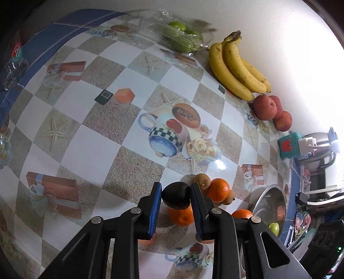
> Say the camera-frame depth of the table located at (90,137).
It's 14.7 centimetres away.
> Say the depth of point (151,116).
It's 18.5 centimetres away.
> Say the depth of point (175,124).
It's 19.8 centimetres away.
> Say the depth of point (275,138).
It's 34.7 centimetres away.
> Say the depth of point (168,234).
It's 15.9 centimetres away.
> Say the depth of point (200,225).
It's 7.1 centimetres away.
